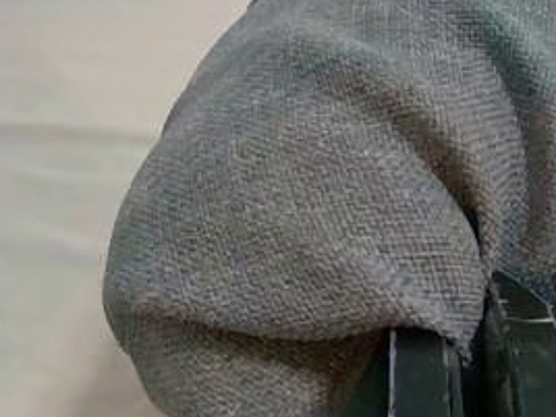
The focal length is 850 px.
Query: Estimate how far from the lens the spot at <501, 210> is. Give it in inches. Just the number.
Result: 4.0
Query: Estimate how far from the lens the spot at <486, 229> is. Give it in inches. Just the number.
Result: 4.0
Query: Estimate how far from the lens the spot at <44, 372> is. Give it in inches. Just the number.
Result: 20.6
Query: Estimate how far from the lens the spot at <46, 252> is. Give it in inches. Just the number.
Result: 23.6
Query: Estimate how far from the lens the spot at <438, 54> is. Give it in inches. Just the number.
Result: 4.3
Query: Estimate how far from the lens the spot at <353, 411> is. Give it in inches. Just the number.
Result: 3.1
